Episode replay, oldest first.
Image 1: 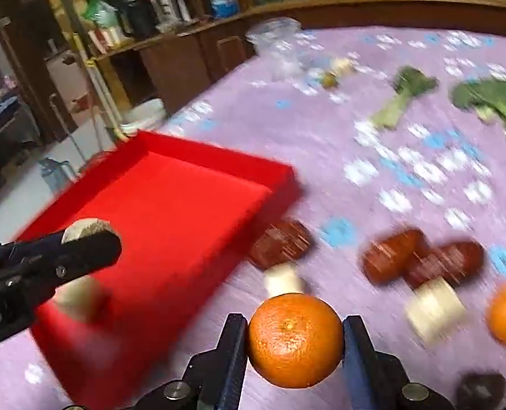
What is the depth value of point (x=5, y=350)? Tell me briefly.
Roughly 0.257 m from the viewpoint.
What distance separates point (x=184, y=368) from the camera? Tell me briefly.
About 0.205 m.
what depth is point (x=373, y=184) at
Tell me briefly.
Estimated at 0.274 m.
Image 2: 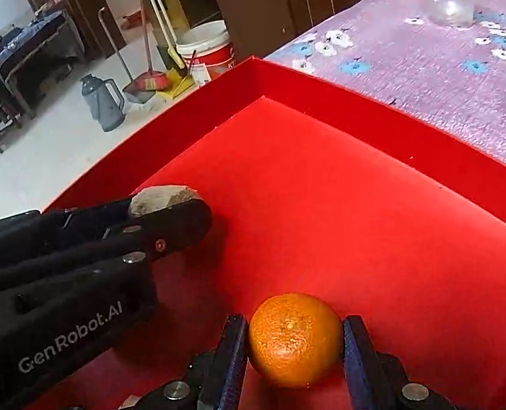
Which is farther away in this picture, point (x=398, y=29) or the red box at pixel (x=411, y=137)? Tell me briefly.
Point (x=398, y=29) is farther.
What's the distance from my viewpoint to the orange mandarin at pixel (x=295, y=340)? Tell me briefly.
I'd estimate 0.101 m.
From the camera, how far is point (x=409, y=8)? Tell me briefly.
0.334 m or so.
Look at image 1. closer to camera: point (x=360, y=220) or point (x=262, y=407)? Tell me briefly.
Going with point (x=262, y=407).
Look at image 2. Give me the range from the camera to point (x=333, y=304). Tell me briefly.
It's 0.142 m away.
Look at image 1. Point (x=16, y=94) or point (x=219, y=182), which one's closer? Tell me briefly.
Pretty sure it's point (x=219, y=182).
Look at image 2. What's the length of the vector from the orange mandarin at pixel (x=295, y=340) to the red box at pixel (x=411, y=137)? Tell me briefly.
Around 0.120 m, point to point.
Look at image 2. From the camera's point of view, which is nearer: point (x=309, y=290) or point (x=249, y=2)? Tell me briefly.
Pretty sure it's point (x=309, y=290).
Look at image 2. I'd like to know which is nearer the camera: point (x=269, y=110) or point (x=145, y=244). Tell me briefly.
Looks like point (x=145, y=244).
